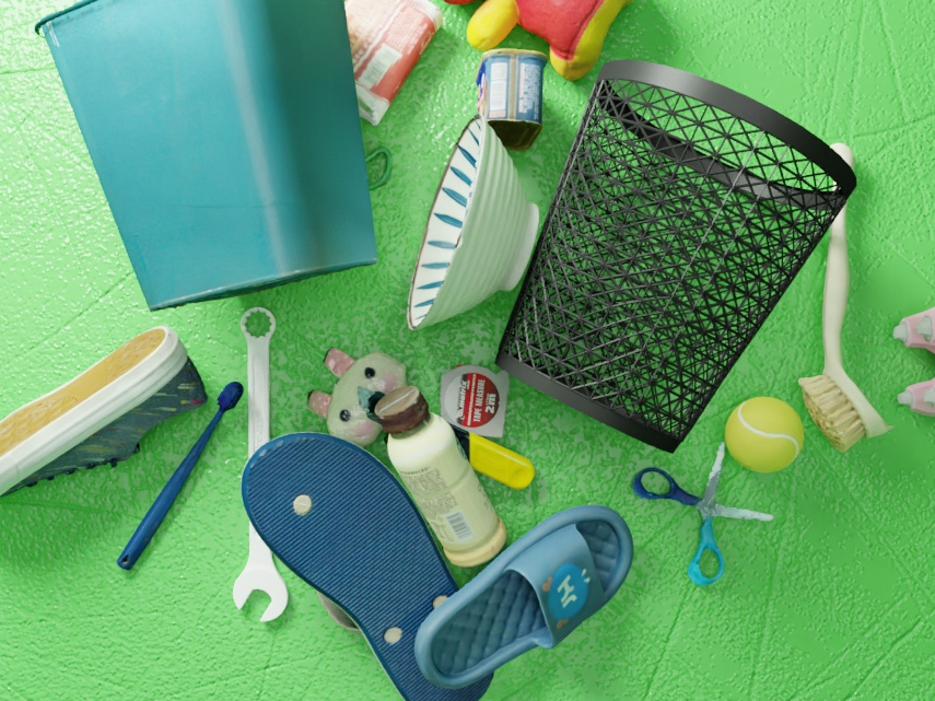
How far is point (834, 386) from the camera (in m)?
0.845
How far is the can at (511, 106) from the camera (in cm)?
83.9
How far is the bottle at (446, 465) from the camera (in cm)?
82.4
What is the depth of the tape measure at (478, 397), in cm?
87.6
